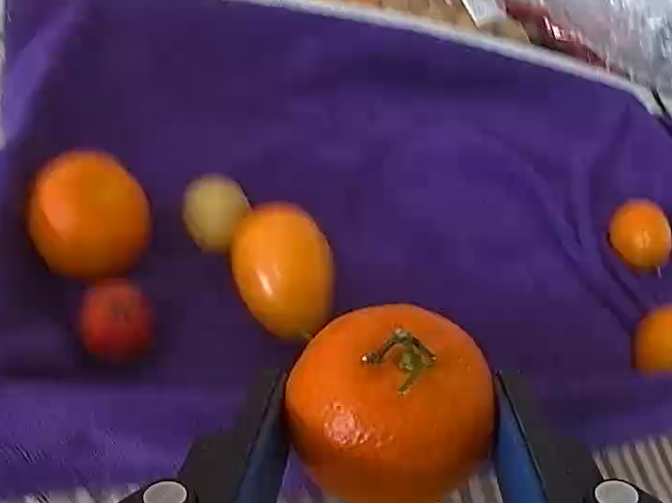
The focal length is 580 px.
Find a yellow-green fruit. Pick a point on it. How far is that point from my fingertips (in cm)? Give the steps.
Where the fingertips would meet: pixel (388, 388), depth: about 13.1 cm
Yellow-green fruit: pixel (214, 211), depth: about 18.4 cm
Ahead = object depth - fingertip depth = 18.4 - 13.1 = 5.3 cm
Right of the fingertips: about -5.7 cm
Down from the fingertips: about -4.3 cm
Distance = sqrt(ahead^2 + right^2 + down^2) = sqrt(5.3^2 + (-5.7)^2 + (-4.3)^2) = 8.9 cm
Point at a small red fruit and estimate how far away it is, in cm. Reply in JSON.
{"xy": [115, 319], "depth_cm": 14.7}
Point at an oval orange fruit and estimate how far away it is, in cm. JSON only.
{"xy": [284, 267], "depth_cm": 17.1}
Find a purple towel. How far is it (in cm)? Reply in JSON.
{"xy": [398, 140], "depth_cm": 27.1}
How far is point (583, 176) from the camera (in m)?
0.291
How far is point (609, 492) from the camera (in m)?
0.075
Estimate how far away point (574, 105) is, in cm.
32.8
